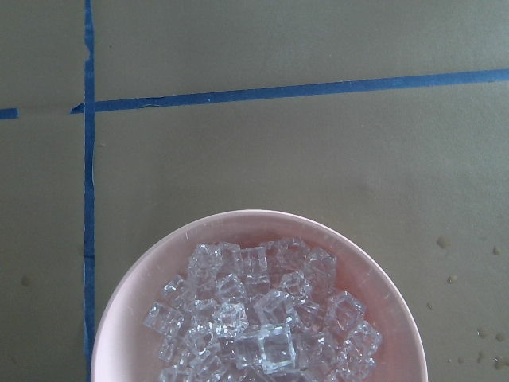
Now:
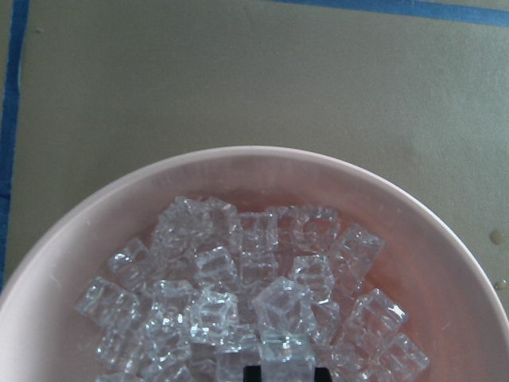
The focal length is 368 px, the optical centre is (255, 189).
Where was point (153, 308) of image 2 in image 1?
[192, 319]
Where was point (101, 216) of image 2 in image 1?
[153, 262]
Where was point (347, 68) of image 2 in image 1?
[309, 136]
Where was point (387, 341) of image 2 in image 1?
[354, 326]
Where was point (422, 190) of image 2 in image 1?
[378, 215]
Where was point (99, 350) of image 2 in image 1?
[161, 352]
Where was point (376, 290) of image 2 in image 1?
[344, 292]
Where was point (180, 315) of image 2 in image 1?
[210, 323]
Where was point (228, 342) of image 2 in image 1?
[240, 334]
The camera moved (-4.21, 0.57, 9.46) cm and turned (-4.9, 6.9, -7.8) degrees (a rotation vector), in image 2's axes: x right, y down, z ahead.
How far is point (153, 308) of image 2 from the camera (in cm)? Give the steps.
In image 1: (192, 319)
Lens distortion: small
Without the rotation = (192, 319) rotated by (4.9, -6.9, 7.8) degrees = (132, 275)
Parallax in y = 275 - 308 = -33 px
Pixels from centre = 275 - 189 = 86 px
Depth = (focal length * move down - pixels from centre * move ahead) / parallax = (368 * 0.57 - 86 * 9.46) / (-33) = (209.76 - 813.56) / (-33) = -603.8 / (-33) = 18.3 cm
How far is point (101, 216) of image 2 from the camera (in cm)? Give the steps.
In image 1: (153, 262)
Lens distortion: small
Without the rotation = (153, 262) rotated by (4.9, -6.9, 7.8) degrees = (98, 214)
Parallax in x = 98 - 101 = -3 px, too small to triangulate
Depth by eye ≈ 14.2 cm
